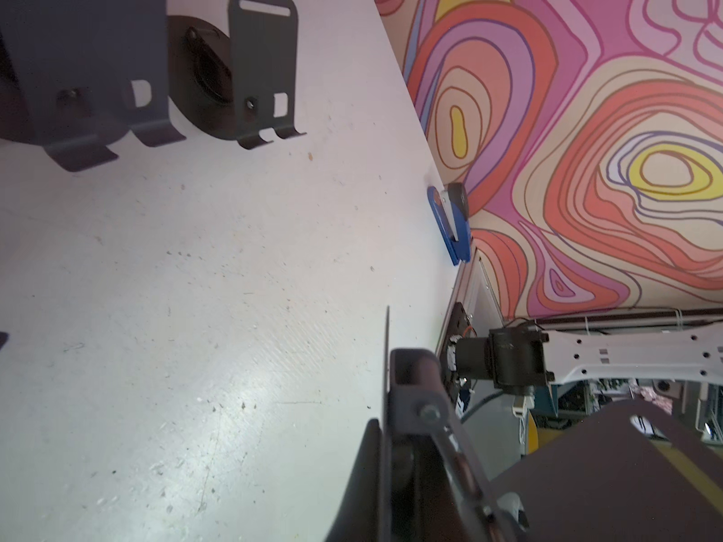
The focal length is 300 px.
- What's the camera's distance to pixel (39,198)?
- 6.3 inches.
- Guess how far pixel (131,168) is from the lens.
- 7.5 inches.
- How far is pixel (477,41) from me, looking through this camera?
- 19.1 inches.
- Say the depth of pixel (274,305).
- 10.0 inches.
